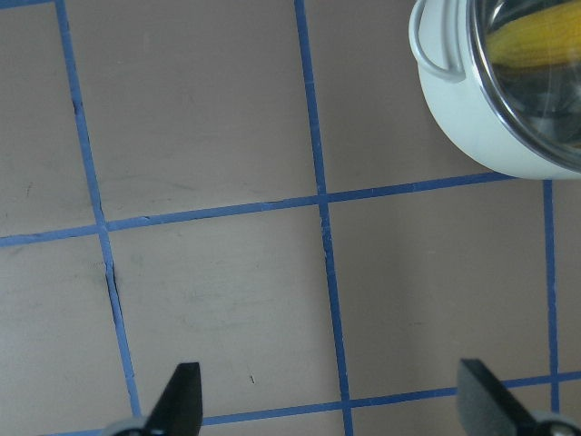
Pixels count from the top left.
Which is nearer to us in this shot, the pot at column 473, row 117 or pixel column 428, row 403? the pot at column 473, row 117
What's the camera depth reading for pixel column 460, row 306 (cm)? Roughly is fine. 47 centimetres
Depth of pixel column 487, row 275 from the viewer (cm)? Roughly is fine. 46 centimetres
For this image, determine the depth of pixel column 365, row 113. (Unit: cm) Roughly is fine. 44 centimetres
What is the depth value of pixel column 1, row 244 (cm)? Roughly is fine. 46 centimetres
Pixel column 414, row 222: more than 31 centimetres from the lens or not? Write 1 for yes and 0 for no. 1
